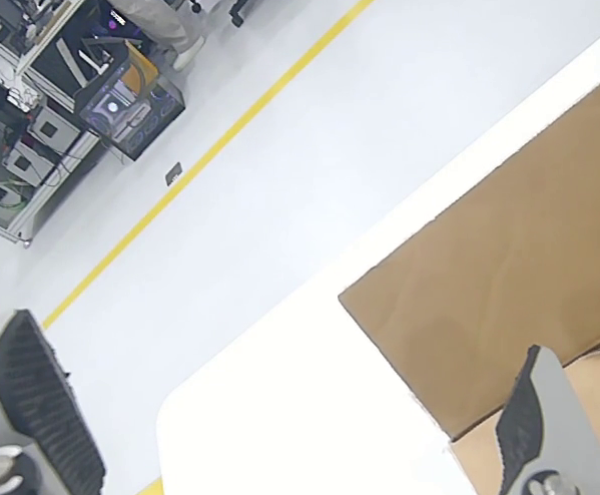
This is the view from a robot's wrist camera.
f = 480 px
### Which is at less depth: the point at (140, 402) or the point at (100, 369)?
the point at (140, 402)

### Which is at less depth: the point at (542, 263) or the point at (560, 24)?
the point at (542, 263)

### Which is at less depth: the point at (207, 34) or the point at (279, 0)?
the point at (279, 0)

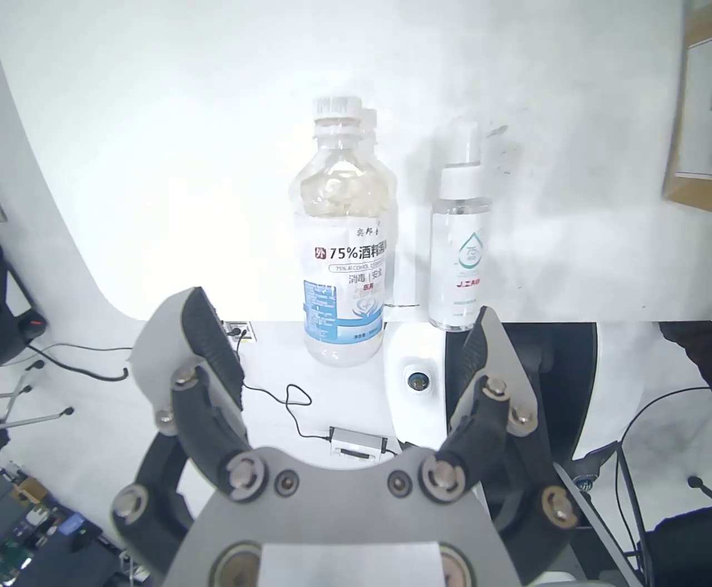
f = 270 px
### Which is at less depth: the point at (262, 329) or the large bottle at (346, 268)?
the large bottle at (346, 268)

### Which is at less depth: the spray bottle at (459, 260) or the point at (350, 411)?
the spray bottle at (459, 260)

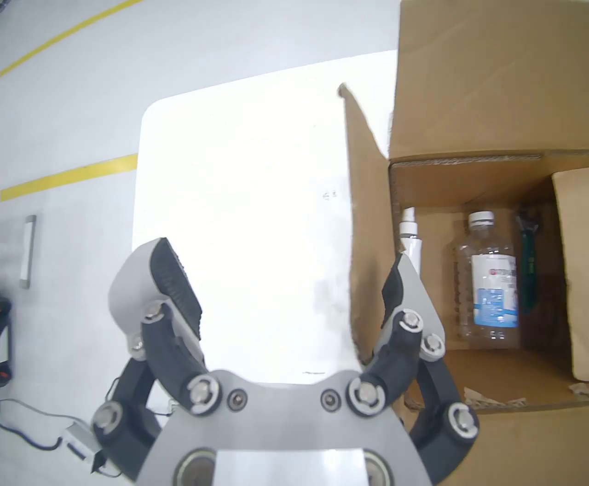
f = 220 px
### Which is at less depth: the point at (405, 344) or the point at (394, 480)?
the point at (394, 480)

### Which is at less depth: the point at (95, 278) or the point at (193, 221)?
the point at (193, 221)

